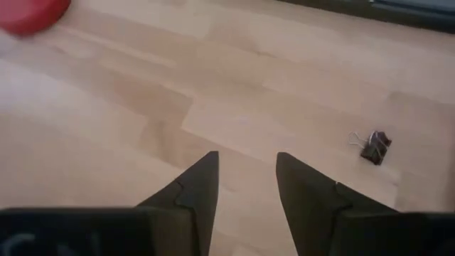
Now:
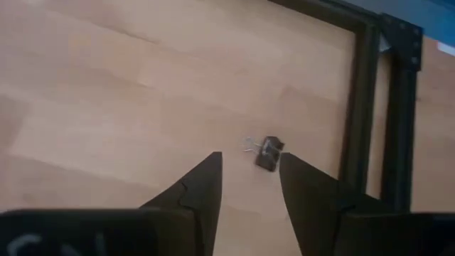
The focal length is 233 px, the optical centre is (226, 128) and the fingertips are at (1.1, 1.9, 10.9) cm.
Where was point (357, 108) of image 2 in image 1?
out of view
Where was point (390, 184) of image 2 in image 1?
out of view
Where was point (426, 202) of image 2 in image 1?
out of view
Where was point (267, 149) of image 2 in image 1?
[373, 144]
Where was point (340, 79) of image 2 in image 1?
out of view
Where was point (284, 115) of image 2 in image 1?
[392, 115]
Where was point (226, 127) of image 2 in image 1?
[334, 124]
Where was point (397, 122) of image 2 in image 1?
out of view
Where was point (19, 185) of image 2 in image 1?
[184, 149]
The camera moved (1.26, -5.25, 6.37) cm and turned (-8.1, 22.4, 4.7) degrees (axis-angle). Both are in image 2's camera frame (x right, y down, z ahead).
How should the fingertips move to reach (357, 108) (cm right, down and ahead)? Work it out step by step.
In image 1: out of view, so can't triangulate
Depth ≈ 26.3 cm
Right of the camera ≈ 15.0 cm
Down from the camera ≈ -2.2 cm
Offset = (right, down, depth) - fingertips = (15.0, -2.2, 26.3) - (1.1, 1.9, 10.9) = (13.9, -4.1, 15.4) cm
Would the fingertips close on that exact spot? no
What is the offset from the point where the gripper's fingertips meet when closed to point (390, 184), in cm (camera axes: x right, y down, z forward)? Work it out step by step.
In image 1: out of view, so can't triangulate
Depth ≈ 24.6 cm
Right of the camera ≈ 17.6 cm
Down from the camera ≈ 6.1 cm
Offset = (right, down, depth) - fingertips = (17.6, 6.1, 24.6) - (1.1, 1.9, 10.9) = (16.5, 4.2, 13.7) cm
Would the fingertips close on that exact spot? no
